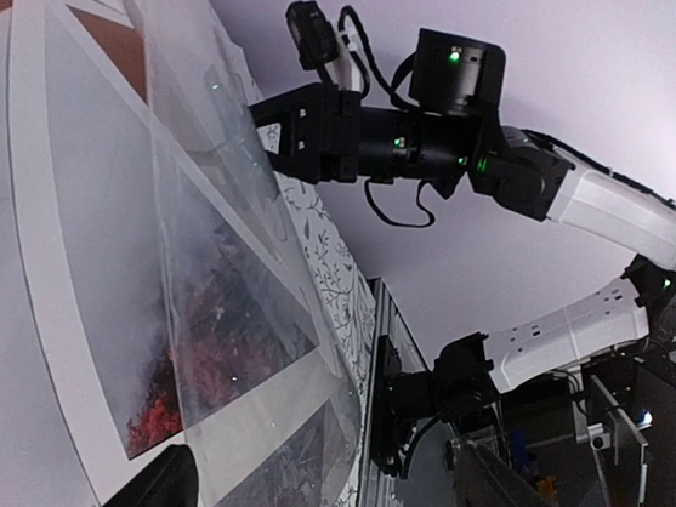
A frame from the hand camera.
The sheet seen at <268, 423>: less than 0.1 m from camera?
No.
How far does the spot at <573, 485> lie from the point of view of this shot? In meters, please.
The spot at <573, 485> sits about 2.664 m away.
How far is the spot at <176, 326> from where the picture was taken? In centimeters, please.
Approximately 23.2 cm.
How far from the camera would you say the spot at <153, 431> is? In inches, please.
About 7.4 in.
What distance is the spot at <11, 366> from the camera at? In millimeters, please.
Roughly 129 mm.
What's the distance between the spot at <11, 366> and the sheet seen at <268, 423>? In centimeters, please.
Looks like 19.2 cm.
